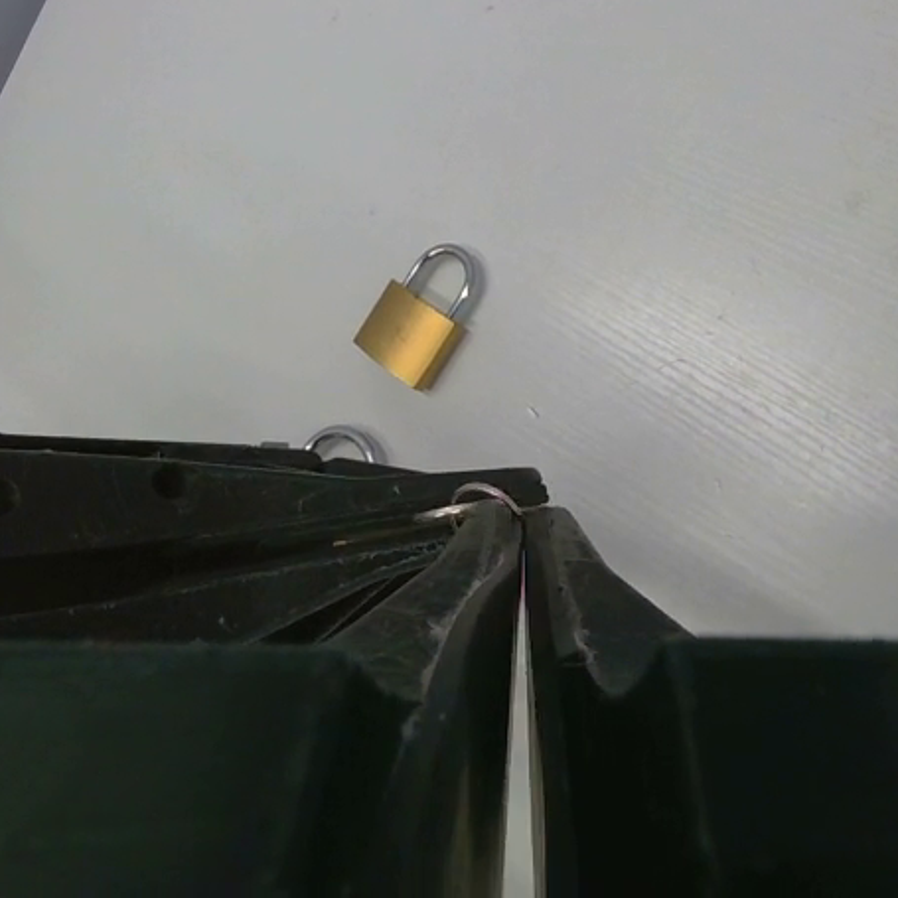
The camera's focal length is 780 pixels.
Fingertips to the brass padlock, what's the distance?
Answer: 10.1 in.
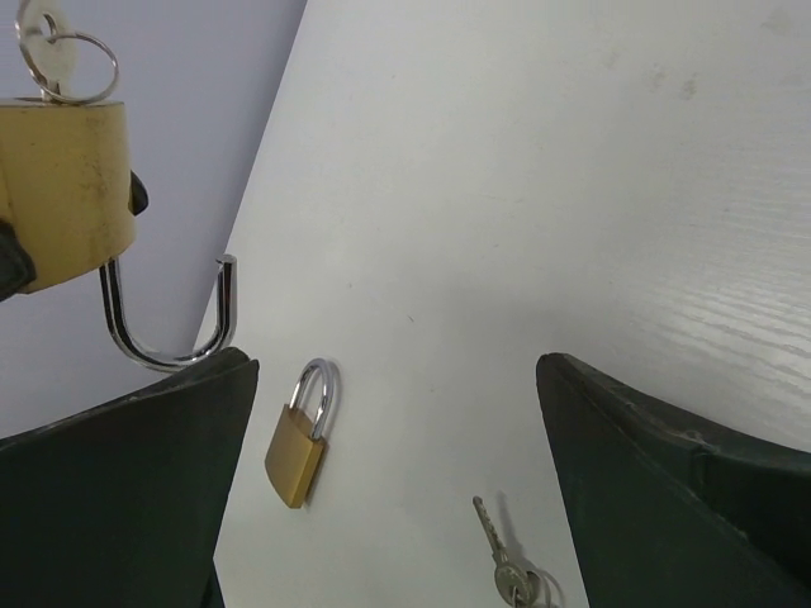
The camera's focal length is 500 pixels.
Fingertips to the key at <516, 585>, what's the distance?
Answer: 4.5 in.
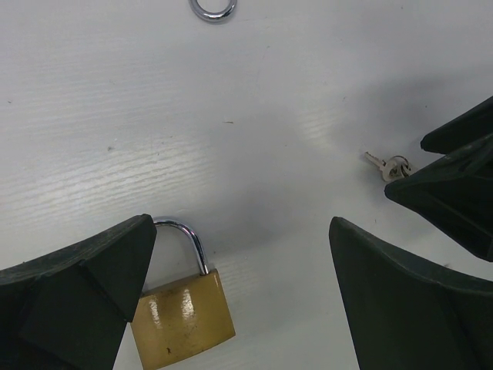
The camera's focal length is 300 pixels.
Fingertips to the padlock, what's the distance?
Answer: 4.2 in.
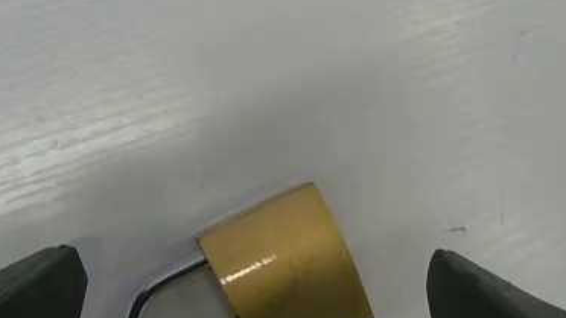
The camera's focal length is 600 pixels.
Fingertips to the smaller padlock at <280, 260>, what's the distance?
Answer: 1.1 in.
